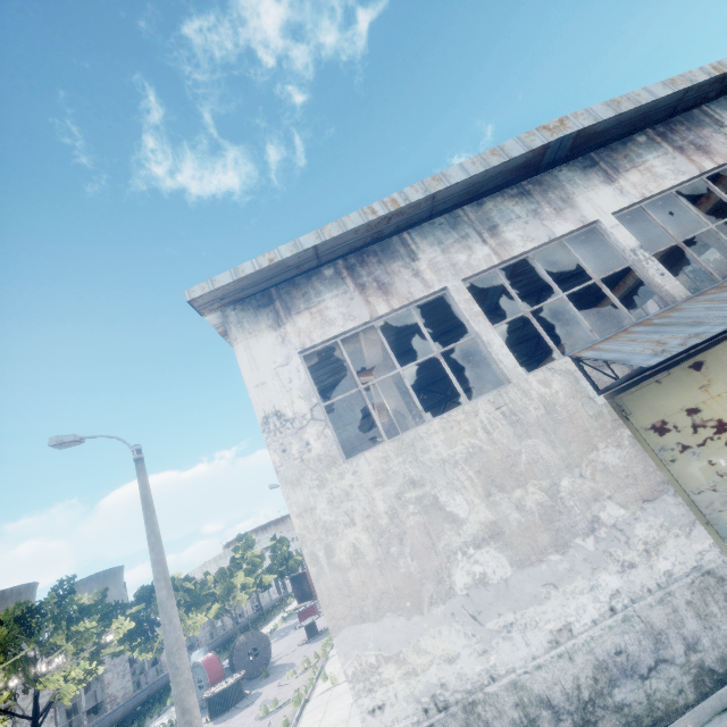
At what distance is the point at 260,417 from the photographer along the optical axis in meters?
7.55

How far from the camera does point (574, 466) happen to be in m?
6.69

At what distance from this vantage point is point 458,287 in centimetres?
834

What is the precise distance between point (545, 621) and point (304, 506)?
4.40 metres

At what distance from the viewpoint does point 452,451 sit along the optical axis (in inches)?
275

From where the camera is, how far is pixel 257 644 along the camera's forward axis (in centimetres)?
1997

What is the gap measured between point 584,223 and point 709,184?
3.49m

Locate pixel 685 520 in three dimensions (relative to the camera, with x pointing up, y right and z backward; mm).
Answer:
(-2690, 5506, -6215)

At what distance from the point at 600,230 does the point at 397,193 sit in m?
5.00

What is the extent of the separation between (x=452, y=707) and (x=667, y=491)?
5.06 meters

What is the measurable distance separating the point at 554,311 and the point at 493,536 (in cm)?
1290

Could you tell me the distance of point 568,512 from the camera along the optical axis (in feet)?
21.0

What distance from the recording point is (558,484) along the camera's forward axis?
660 cm

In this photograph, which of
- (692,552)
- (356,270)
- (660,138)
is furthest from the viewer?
(660,138)

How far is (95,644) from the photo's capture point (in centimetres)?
1702

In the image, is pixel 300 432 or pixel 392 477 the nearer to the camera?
pixel 392 477

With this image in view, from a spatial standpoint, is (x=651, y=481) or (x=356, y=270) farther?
(x=356, y=270)

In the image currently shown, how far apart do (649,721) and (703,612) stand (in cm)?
181

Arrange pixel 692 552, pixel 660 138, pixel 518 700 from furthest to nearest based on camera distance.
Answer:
pixel 660 138
pixel 692 552
pixel 518 700

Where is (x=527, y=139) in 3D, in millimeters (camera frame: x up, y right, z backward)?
(5516, 4036, -8938)

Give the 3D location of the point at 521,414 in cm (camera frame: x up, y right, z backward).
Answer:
(-99, 311, -713)

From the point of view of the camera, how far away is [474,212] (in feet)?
29.9

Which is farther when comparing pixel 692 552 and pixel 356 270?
pixel 356 270
